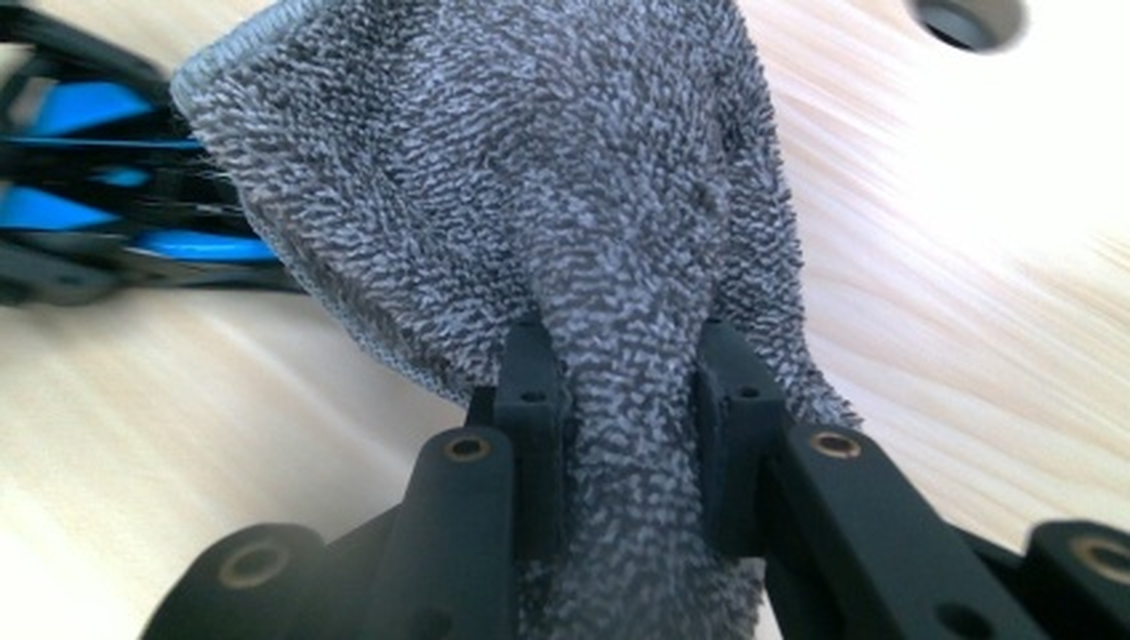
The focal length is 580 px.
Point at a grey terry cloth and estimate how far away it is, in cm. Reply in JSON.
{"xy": [534, 188], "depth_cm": 10.7}
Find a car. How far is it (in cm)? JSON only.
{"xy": [94, 201], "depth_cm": 17.0}
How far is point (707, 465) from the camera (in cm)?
8.0
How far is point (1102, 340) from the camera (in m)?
0.196
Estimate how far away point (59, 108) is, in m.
0.178
